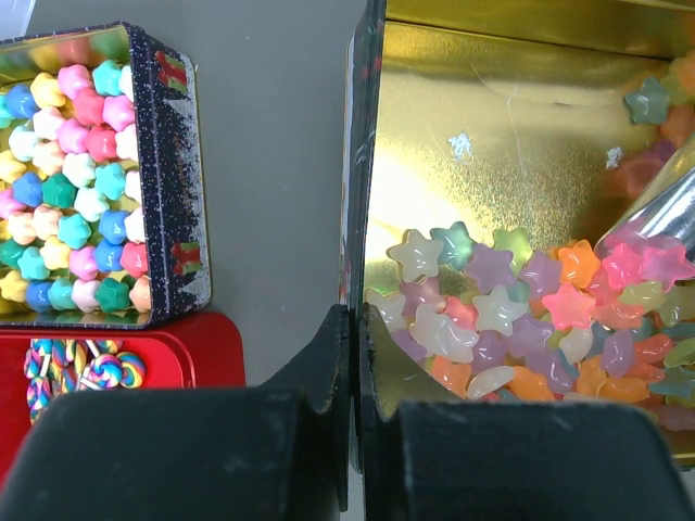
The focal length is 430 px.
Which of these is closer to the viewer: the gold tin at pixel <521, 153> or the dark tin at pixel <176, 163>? gold tin
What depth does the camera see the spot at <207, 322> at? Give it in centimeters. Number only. 26.8
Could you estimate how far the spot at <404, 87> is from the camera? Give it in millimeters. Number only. 201
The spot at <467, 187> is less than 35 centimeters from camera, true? Yes.
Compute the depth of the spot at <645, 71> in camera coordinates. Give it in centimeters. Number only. 20.5
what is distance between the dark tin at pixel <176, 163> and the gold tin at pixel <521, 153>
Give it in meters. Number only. 0.193
